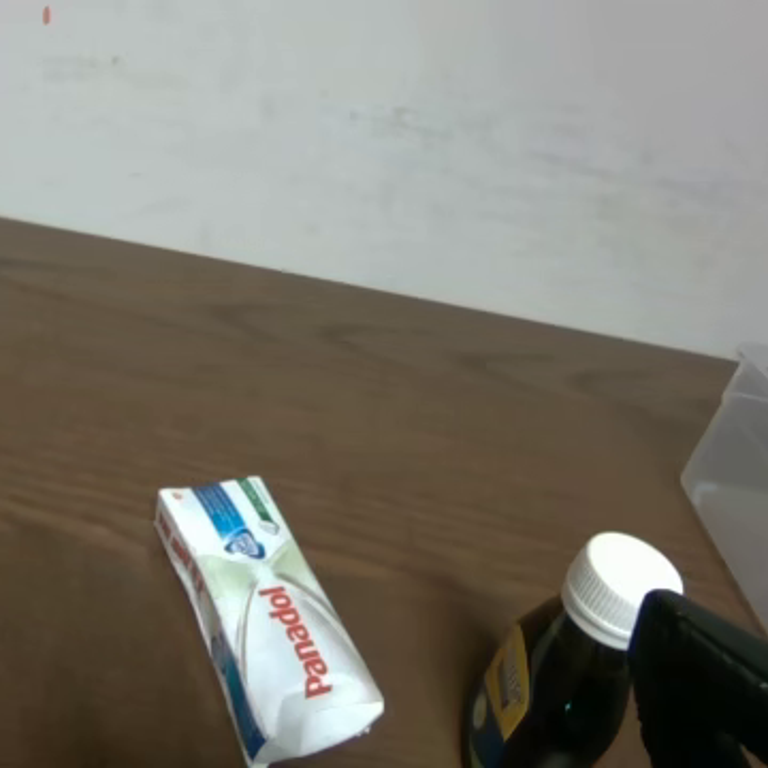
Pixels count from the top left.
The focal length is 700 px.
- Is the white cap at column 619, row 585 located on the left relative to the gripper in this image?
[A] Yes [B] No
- B
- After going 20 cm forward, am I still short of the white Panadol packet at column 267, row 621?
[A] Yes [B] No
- B
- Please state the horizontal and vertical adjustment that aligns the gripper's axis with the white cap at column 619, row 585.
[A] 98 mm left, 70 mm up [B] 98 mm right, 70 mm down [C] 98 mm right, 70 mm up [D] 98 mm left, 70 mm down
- B
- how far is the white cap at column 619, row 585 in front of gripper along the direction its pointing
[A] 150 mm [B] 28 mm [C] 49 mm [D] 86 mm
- D
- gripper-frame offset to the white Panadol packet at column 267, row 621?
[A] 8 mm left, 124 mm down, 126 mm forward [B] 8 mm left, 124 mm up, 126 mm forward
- A
